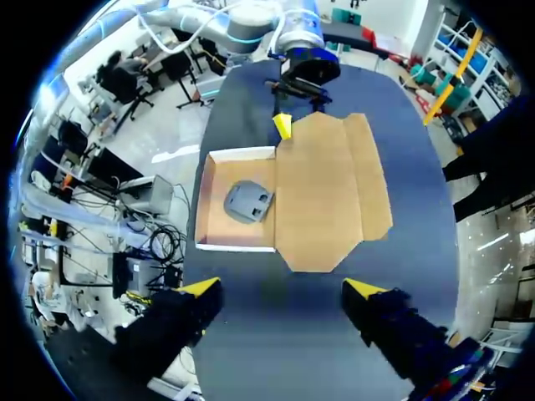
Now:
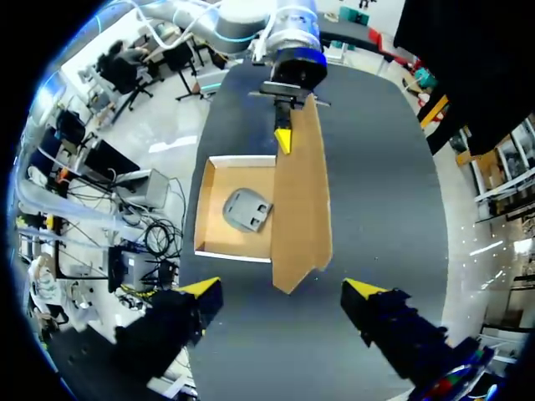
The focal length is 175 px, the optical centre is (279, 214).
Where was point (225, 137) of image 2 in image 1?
[225, 134]
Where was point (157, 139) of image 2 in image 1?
[160, 149]
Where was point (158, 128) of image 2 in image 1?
[160, 137]
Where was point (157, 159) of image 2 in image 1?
[160, 169]
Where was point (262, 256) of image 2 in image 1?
[265, 245]
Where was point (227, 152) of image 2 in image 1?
[227, 146]
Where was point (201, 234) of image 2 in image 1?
[203, 227]
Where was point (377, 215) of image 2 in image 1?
hidden
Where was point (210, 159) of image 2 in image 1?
[210, 153]
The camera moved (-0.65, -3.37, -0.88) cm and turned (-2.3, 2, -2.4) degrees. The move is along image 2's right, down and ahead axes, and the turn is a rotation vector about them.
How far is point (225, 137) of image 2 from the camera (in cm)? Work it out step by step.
Match in image 1: (225, 134)
Lens distortion: too large to triangulate
Depth by eye ≈ 39.2 cm
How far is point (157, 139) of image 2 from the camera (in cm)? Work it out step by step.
Match in image 1: (160, 149)
Lens distortion: too large to triangulate
Depth by eye ≈ 130.4 cm
